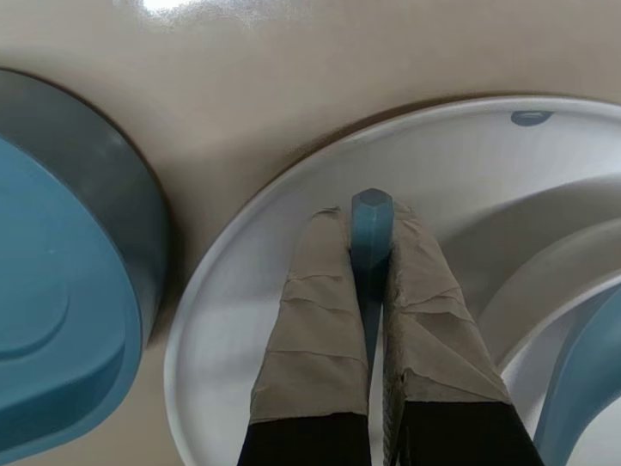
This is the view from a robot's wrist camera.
Q1. What's the length of the vector from the surface at (x=249, y=77) to the plate at (x=239, y=281)?
A1. 70 mm

Q2. distance from camera to the plate at (x=239, y=281)?
A2. 200 mm

Q3. Please verify whether the lens is less than 400 mm from the surface at (x=413, y=162).
A3. yep

Q4. how far is it the surface at (x=287, y=148) to the surface at (x=508, y=158)
A4. 72 mm

Q5. Camera-to-surface at (x=132, y=425) range?
A5. 250 mm

